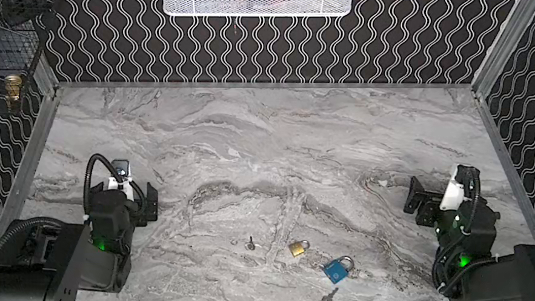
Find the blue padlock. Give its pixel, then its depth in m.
(338, 270), 0.899 m
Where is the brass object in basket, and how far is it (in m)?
(12, 81), 0.822 m
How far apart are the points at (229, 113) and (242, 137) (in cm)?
8.2
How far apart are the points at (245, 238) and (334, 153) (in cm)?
30.9
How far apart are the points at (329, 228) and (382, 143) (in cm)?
27.9
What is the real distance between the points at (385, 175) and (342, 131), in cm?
15.4
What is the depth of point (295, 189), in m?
1.02
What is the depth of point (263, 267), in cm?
91.1
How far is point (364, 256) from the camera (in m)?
0.93
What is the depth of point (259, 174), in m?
1.04
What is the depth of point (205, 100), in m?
1.19
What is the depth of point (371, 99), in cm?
119.8
